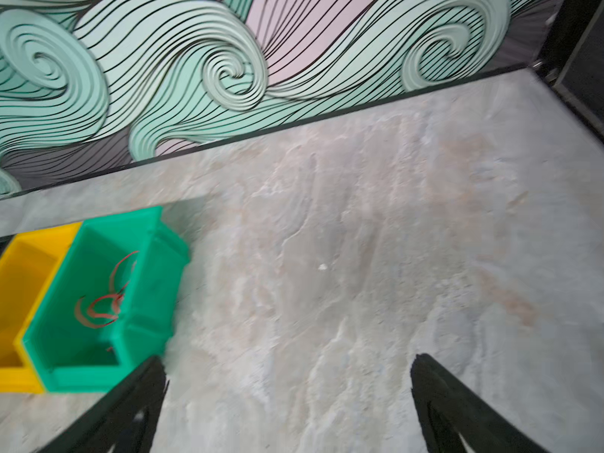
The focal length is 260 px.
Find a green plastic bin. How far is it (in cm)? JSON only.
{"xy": [65, 353], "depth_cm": 28.1}
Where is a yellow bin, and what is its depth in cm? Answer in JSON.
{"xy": [25, 268], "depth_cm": 36.0}
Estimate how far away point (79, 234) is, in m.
0.32
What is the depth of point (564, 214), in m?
0.26
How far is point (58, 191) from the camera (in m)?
0.56
